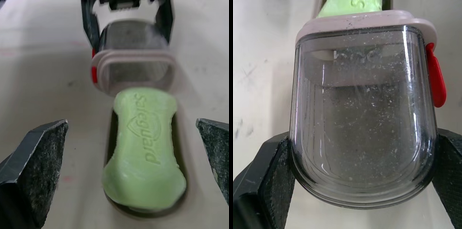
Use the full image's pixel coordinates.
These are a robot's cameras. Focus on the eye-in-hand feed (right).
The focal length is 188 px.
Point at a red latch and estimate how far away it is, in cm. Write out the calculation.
Position in the image: (435, 81)
Edge pixels: (430, 42), (441, 106)
Size in the image = √((441 - 430)² + (106 - 42)²) = 65 px
Physical size ≈ 3.1 cm
Depth = focal length × physical size / size in the image = 188 × 3.1 / 65 = 9.0 cm
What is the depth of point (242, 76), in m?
0.14
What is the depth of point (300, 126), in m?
0.08
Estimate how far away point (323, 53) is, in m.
0.09
